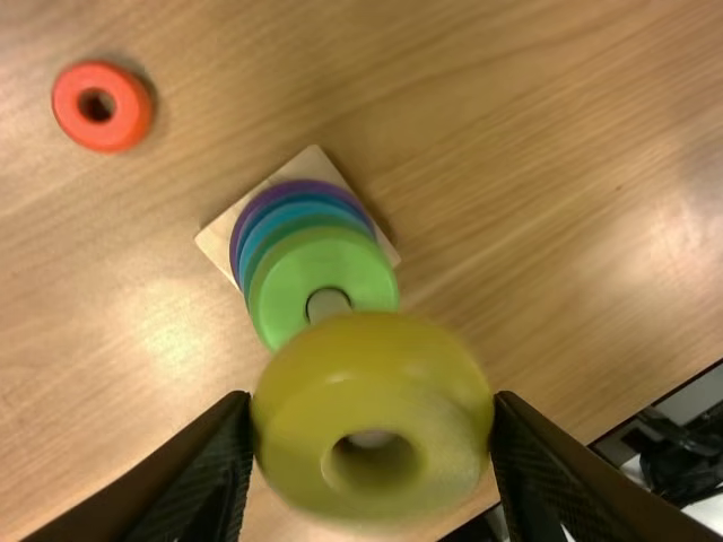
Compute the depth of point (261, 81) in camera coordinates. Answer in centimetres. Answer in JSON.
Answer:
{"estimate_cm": 24.3}
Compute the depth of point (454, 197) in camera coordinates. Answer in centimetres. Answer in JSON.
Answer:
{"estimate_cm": 28.2}
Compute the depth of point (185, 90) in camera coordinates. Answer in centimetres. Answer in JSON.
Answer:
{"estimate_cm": 23.5}
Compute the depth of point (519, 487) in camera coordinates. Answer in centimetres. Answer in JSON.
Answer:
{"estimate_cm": 6.1}
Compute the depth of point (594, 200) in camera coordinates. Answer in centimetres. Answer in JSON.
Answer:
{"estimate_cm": 30.5}
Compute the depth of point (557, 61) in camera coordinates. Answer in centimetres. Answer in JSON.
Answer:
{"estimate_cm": 27.8}
